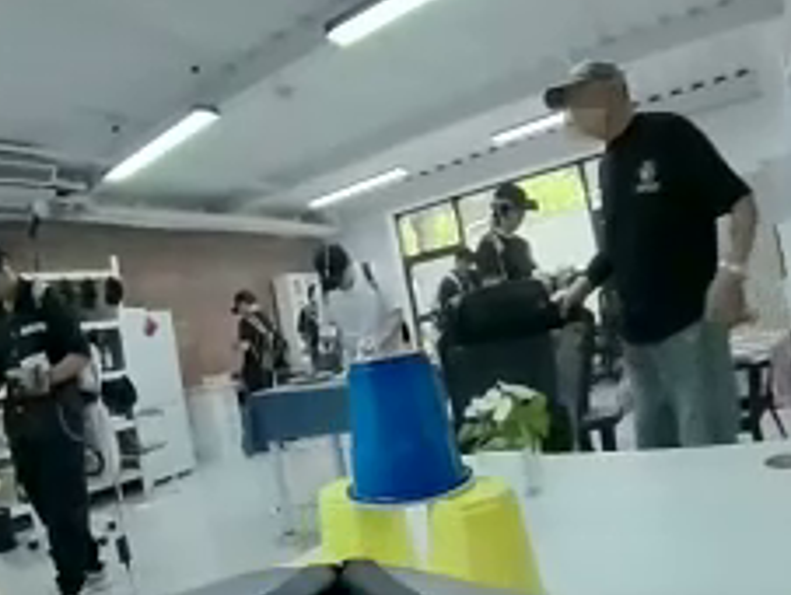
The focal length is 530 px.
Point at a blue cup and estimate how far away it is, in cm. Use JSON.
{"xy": [400, 428], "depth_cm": 27.9}
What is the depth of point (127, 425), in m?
4.069
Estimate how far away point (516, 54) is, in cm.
370.4
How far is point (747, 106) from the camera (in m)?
4.243
